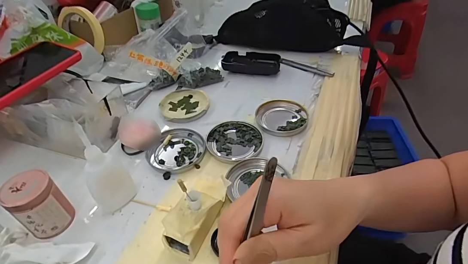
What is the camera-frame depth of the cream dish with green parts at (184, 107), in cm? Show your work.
Edges: (158, 107), (209, 103)
True size parallel to the image plane ~ 8.5 cm
Apparent size = sqrt((209 - 158)**2 + (107 - 103)**2) = 51 px
Focal length ~ 280 px
Distance from the camera = focal length * true size / apparent size = 280 * 8.5 / 51 = 46.7 cm
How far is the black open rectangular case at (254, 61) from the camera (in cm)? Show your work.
Edges: (221, 60), (280, 66)
True size parallel to the image plane ~ 11.6 cm
Apparent size = sqrt((280 - 221)**2 + (66 - 60)**2) = 59 px
Distance from the camera = focal length * true size / apparent size = 280 * 11.6 / 59 = 55.1 cm
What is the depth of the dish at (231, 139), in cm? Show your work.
Edges: (205, 141), (263, 141)
True size parallel to the image plane ~ 8.2 cm
Apparent size = 263 - 205 = 58 px
Distance from the camera = focal length * true size / apparent size = 280 * 8.2 / 58 = 39.6 cm
